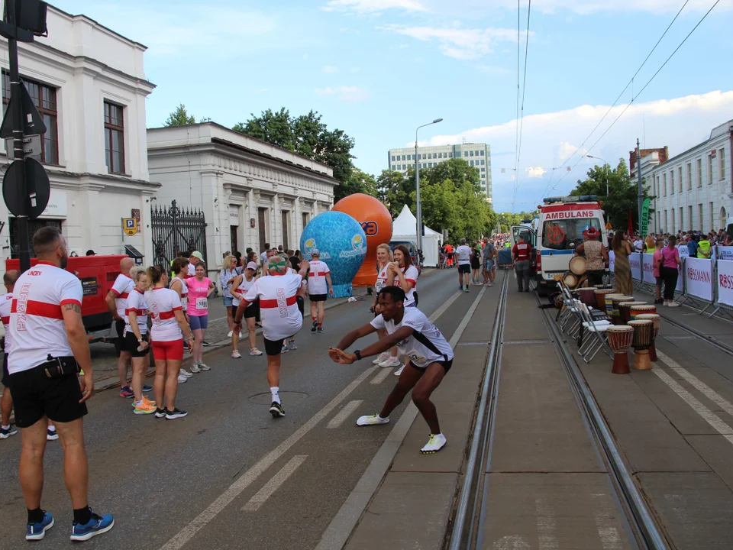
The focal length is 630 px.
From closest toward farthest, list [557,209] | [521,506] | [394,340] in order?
1. [521,506]
2. [394,340]
3. [557,209]

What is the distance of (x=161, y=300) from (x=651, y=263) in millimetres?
17245

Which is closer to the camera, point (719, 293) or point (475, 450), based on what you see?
point (475, 450)

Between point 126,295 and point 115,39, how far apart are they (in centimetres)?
1568

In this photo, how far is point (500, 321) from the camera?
14.3 metres

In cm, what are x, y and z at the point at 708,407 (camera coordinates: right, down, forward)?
(354, 137, 666)

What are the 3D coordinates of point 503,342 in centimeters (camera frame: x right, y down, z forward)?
(243, 120, 1133)

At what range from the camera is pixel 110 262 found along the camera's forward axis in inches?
455

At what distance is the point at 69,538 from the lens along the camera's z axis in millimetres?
4100

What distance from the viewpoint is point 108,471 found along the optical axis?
5.37 metres

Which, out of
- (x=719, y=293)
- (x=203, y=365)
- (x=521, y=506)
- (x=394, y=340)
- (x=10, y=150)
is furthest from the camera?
(x=719, y=293)

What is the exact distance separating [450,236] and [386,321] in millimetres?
57125

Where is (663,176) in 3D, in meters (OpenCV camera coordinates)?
(24.26, -8.09, 52.63)

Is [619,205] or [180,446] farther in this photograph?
[619,205]

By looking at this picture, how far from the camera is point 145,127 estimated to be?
2224 centimetres

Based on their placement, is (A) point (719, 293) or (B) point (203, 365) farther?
(A) point (719, 293)

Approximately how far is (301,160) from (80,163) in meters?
19.7

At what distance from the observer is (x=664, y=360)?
9129mm

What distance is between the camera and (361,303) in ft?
66.9

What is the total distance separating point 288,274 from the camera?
7.46 m

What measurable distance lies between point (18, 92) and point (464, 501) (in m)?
6.60

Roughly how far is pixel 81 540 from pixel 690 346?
30.4 ft

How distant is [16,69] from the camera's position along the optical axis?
733 centimetres
